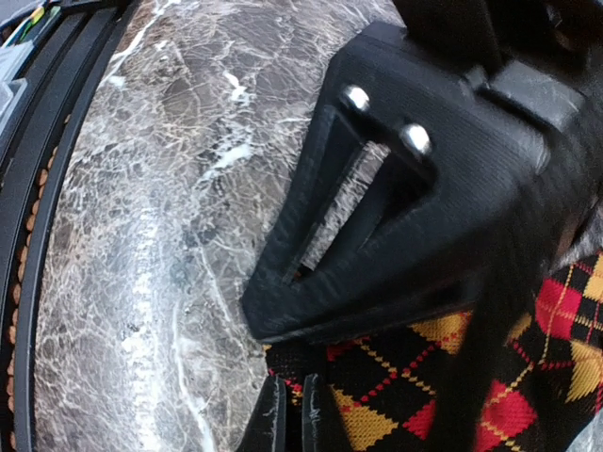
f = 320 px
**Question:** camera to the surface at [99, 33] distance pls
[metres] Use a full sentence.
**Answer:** In this image, the depth of the surface at [99, 33] is roughly 0.176 meters.

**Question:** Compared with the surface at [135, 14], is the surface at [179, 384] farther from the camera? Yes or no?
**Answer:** no

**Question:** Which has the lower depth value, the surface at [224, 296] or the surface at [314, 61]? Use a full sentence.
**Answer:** From the camera's viewpoint, the closer of the surface at [224, 296] and the surface at [314, 61] is the surface at [224, 296].

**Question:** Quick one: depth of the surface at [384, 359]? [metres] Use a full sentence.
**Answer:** The distance from the camera to the surface at [384, 359] is 0.102 meters.

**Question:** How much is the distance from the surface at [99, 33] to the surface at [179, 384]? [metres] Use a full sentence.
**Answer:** The distance of the surface at [99, 33] from the surface at [179, 384] is about 0.233 meters.

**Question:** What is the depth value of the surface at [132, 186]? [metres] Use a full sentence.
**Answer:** Relative to the camera, the surface at [132, 186] sits at a depth of 0.127 meters.

